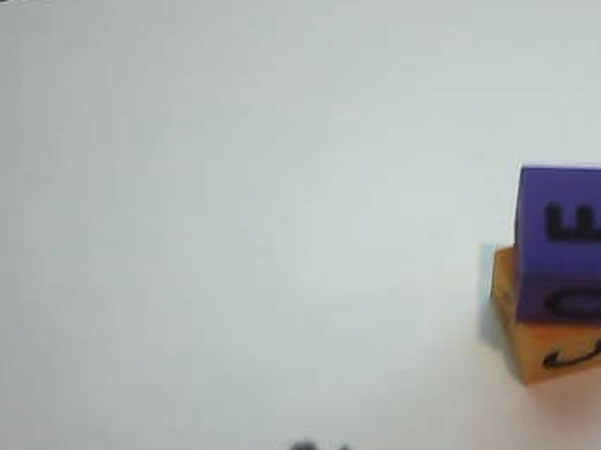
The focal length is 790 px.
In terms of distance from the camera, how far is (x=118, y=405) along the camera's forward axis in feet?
1.357

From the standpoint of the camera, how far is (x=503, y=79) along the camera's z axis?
1.568 ft

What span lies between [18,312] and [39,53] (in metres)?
0.188

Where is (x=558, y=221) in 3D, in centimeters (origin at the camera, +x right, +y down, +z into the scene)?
(10.3, -0.1, 30.9)

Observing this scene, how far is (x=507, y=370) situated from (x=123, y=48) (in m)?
0.325

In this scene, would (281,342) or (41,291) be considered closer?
(281,342)

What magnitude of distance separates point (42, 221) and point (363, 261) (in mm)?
186

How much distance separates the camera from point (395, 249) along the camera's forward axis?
431 mm

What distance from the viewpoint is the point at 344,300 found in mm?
421

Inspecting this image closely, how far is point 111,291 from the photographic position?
1.465 ft

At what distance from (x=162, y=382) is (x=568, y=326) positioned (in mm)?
202

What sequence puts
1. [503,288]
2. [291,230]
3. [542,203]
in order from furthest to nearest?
[291,230] → [503,288] → [542,203]

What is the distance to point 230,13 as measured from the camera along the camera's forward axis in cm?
54.1

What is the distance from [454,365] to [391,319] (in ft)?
0.131

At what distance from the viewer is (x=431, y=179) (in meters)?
0.450

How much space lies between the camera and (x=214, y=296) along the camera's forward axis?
0.434m

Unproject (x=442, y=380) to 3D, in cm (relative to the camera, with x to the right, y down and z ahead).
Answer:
(6.9, 7.6, 39.0)

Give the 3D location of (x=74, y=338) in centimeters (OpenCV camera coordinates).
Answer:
(-11.5, 5.8, 43.6)

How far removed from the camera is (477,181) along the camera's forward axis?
0.444m

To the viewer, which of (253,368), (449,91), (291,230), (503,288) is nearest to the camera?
(503,288)

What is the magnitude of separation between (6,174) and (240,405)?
0.210m

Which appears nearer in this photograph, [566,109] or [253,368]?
[253,368]

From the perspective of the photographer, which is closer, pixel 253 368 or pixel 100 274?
pixel 253 368
